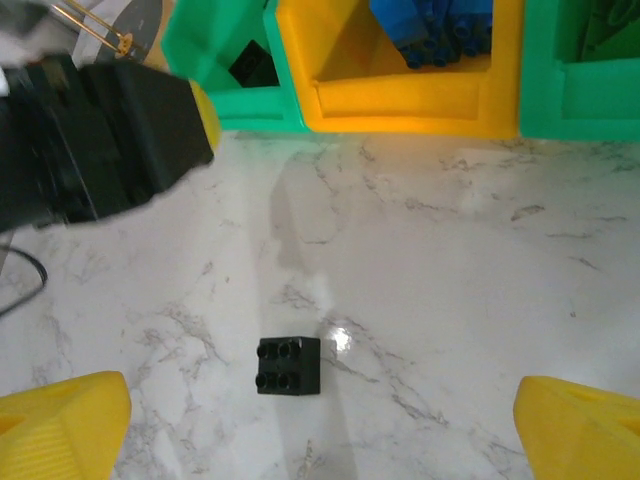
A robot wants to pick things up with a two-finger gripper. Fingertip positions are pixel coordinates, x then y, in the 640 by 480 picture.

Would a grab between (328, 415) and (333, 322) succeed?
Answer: No

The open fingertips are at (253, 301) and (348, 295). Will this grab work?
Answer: No

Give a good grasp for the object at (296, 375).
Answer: [[290, 438], [300, 297]]

